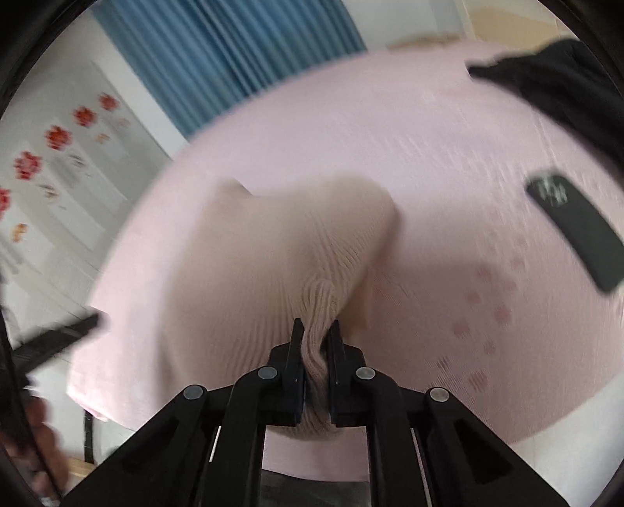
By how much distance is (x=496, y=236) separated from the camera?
154 millimetres

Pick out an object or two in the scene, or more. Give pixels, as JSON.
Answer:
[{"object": "garment", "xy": [281, 249]}]

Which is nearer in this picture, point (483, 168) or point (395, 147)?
point (483, 168)

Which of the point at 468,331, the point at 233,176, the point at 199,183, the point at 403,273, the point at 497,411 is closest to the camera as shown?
the point at 497,411

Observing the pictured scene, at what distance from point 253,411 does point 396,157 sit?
29.7cm

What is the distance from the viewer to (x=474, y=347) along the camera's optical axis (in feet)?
0.404

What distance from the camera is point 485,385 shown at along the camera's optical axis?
0.107 meters

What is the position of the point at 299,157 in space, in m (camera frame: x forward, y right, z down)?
(0.369, -0.028, -0.179)

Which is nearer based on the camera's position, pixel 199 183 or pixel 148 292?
pixel 148 292

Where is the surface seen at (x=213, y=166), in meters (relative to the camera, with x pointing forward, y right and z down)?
(0.575, -0.282, -0.272)

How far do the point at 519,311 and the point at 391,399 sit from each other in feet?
0.419

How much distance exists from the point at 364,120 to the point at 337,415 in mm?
434

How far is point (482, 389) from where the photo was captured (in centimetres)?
10.7

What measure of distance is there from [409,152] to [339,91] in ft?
1.487

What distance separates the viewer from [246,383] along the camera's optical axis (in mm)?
72

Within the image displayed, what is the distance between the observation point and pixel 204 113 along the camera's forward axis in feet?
5.748

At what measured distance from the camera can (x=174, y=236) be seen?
0.421 meters

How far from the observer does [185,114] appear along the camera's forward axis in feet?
5.609
